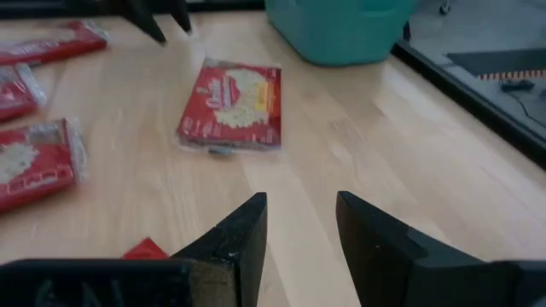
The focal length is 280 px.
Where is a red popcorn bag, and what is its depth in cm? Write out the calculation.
Position in the image: (230, 118)
Endpoints: (188, 101), (279, 113)
Apparent span = √((279 - 188)² + (113 - 101)²) = 92 px
Real span ≈ 10.2 cm
Distance from the camera = focal length · real span / apparent span = 280 · 10.2 / 92 = 31.0 cm
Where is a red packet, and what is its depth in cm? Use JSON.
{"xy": [78, 37], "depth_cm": 40.0}
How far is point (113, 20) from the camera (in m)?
0.483
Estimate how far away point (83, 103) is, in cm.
31.1
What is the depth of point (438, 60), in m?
2.380
